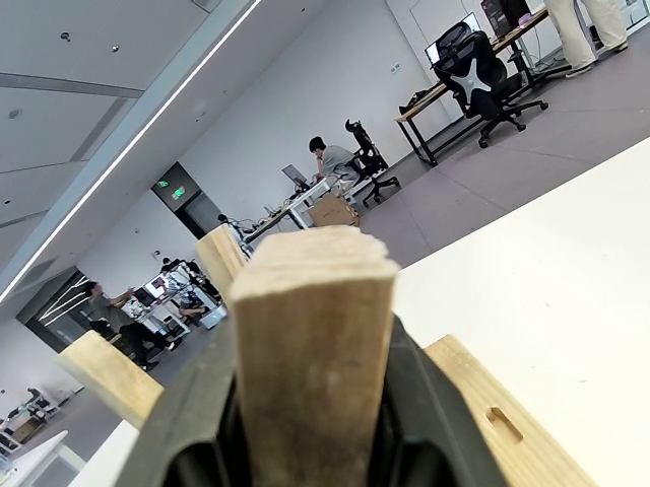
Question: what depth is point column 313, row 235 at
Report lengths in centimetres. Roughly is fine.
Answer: 8 centimetres

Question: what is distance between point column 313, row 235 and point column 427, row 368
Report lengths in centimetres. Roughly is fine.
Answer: 4 centimetres

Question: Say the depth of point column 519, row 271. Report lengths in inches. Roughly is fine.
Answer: 13 inches

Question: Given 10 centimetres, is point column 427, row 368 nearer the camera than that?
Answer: Yes

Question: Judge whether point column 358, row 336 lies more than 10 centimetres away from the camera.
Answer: No

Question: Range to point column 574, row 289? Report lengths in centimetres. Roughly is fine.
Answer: 26 centimetres

